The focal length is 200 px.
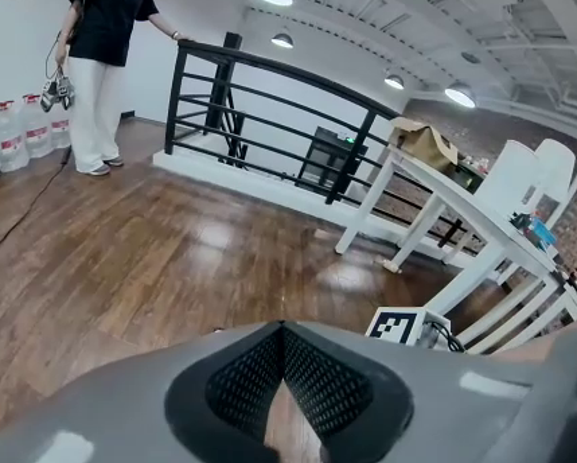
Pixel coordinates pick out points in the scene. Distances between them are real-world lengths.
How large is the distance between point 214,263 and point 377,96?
6807 mm

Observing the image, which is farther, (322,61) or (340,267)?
(322,61)

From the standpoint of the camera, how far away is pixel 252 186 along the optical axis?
1582mm

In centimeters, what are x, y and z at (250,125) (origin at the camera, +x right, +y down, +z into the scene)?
(-103.6, -297.4, 524.0)

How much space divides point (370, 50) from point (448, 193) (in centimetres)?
660.2

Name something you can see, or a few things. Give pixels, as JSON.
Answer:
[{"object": "person", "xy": [101, 7]}, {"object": "railing", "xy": [248, 108]}]

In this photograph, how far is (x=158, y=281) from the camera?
0.753 metres

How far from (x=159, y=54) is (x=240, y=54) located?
2.468 m

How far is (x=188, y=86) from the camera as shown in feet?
12.063

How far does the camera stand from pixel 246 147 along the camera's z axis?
5.499 metres

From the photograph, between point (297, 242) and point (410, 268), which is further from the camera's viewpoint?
point (410, 268)

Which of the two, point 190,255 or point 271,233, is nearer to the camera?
point 190,255

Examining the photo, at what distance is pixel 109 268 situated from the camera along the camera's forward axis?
0.690 m

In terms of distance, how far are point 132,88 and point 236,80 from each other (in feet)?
11.200

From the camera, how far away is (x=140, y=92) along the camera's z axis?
2.173m

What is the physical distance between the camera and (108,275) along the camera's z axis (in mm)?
666

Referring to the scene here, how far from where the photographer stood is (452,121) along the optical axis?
3.694 metres

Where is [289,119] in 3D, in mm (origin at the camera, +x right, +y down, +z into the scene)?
(65, -3211, 5348)
